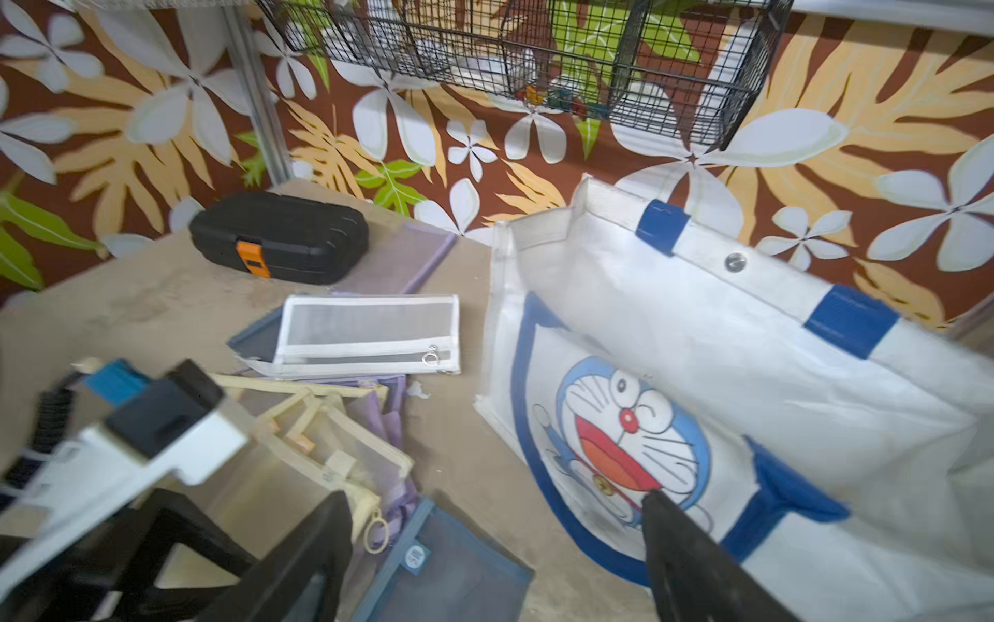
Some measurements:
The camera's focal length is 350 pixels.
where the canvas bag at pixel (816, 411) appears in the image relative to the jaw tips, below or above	above
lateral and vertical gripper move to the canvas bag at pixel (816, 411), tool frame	9 inches right, 3 inches down
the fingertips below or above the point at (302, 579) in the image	above
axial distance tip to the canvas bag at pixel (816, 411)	5 inches
